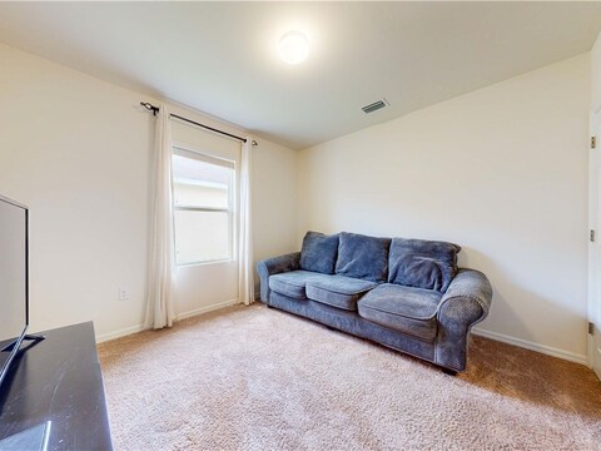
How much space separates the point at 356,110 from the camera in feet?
9.23

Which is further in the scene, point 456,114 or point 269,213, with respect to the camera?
point 269,213

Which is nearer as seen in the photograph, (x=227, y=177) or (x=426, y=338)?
(x=426, y=338)

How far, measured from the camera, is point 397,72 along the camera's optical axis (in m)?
2.16

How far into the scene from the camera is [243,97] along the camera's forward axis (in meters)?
2.48

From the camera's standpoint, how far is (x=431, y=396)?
5.29 feet

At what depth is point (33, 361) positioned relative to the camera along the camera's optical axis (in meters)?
0.97

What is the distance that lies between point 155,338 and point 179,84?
7.71 feet

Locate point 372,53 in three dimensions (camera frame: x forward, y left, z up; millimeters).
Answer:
(1916, -532, 1303)

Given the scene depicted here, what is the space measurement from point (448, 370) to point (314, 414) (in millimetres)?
1096

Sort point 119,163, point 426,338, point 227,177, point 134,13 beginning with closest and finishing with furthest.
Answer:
point 134,13 < point 426,338 < point 119,163 < point 227,177

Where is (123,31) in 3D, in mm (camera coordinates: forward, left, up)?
(1635, 1206, 1309)

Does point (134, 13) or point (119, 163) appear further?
point (119, 163)

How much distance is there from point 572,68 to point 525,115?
39 centimetres

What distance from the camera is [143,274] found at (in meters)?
2.45

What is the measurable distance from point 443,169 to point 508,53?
102cm

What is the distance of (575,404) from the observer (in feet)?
5.13

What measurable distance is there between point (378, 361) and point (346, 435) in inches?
31.0

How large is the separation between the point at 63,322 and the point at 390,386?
257 cm

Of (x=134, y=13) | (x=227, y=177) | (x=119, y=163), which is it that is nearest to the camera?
(x=134, y=13)

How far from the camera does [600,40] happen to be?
1794 mm

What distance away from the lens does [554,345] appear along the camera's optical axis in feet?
7.00

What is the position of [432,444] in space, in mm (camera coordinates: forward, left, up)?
(1274, -647, -1082)
